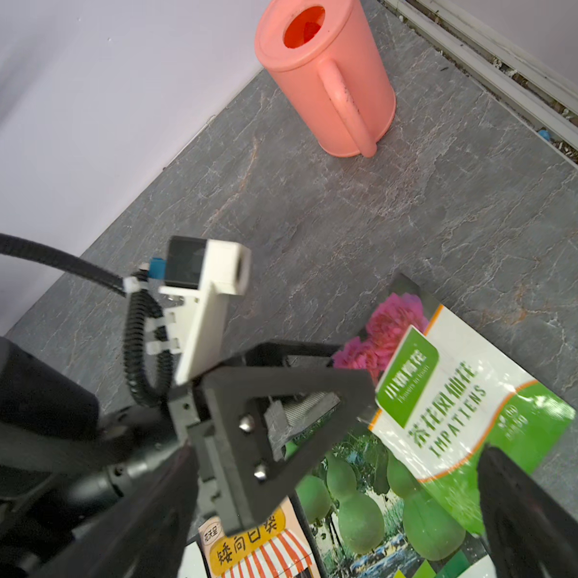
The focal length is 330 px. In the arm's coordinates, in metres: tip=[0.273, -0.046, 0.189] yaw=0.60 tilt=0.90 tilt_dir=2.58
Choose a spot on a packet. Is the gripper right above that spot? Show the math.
Packet: at (459, 401)
Spot straight below the gripper: (440, 433)
Offset right in the picture: about 0.018 m
Offset up in the picture: about 0.021 m
Picture right, in the arm's axes = (cos(yaw), sin(yaw)) = (cos(0.60), sin(0.60)) = (0.825, 0.565)
Picture up, in the arm's axes = (-sin(yaw), cos(yaw)) = (-0.565, 0.825)
Move = offset right * picture right + offset up * picture up = 0.018 * (0.825, 0.565) + 0.021 * (-0.565, 0.825) = (0.003, 0.027) m
New position = tip + move = (0.273, -0.046) + (0.003, 0.027) = (0.276, -0.019) m
Distance to move = sqrt(0.003^2 + 0.027^2) = 0.027 m
Lined up (within 0.02 m)? 0.027 >= 0.02, so no
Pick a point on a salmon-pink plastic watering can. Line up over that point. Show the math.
Salmon-pink plastic watering can: at (314, 41)
Spot straight below the gripper: (440, 433)
Offset right in the picture: about -0.048 m
Offset up in the picture: about 0.259 m
Picture right, in the arm's axes = (cos(yaw), sin(yaw)) = (cos(0.60), sin(0.60)) = (0.825, 0.565)
Picture up, in the arm's axes = (-sin(yaw), cos(yaw)) = (-0.565, 0.825)
Move = offset right * picture right + offset up * picture up = -0.048 * (0.825, 0.565) + 0.259 * (-0.565, 0.825) = (-0.186, 0.187) m
New position = tip + move = (0.273, -0.046) + (-0.186, 0.187) = (0.087, 0.141) m
Distance to move = sqrt((-0.186)^2 + 0.187^2) = 0.264 m
Lined up to begin with (within 0.02 m)? 0.264 >= 0.02, so no
